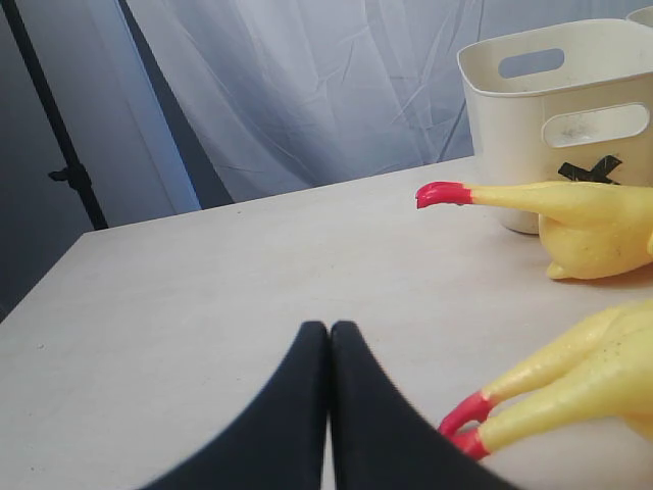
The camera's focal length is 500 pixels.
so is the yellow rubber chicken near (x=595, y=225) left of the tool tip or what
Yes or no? No.
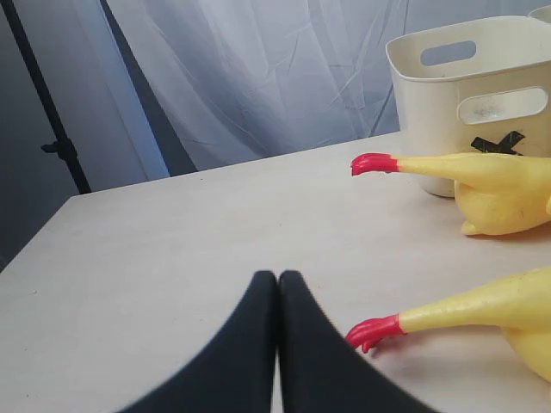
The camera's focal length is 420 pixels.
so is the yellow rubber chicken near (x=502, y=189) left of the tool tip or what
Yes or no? No.
